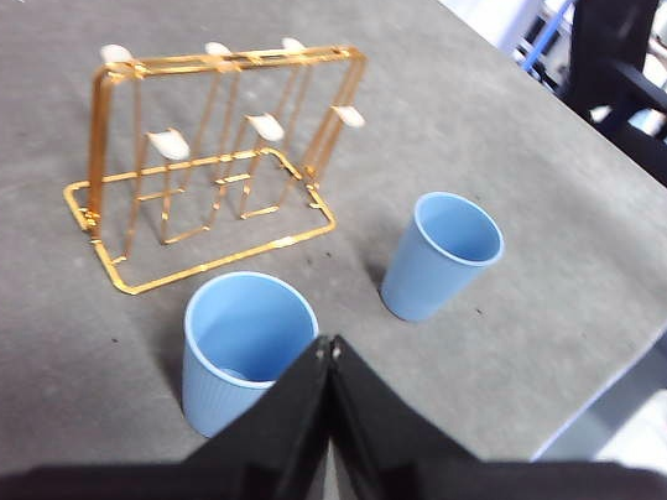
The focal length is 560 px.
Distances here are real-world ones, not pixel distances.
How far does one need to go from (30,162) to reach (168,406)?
265mm

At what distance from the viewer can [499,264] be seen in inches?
25.06

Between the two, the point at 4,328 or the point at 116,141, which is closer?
the point at 4,328

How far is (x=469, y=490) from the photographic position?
0.178 ft

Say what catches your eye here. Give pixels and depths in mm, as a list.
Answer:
- cup rack (213,152): 598 mm

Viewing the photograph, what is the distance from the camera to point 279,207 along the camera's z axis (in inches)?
22.77

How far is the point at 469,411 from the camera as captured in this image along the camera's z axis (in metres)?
0.492

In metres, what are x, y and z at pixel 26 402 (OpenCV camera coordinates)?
(-0.206, 0.102, 0.378)

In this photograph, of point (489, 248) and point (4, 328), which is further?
point (489, 248)

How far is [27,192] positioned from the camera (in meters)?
0.484

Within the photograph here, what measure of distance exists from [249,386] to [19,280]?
0.739 feet

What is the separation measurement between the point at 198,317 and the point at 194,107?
1.141ft

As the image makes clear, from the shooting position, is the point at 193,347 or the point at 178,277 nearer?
the point at 193,347

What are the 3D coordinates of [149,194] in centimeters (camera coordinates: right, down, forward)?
(-17.4, -5.2, 52.9)

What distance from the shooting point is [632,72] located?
1410mm

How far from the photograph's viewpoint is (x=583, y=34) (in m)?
1.439

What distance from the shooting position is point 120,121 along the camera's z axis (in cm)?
57.8

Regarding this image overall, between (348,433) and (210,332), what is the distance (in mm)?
312
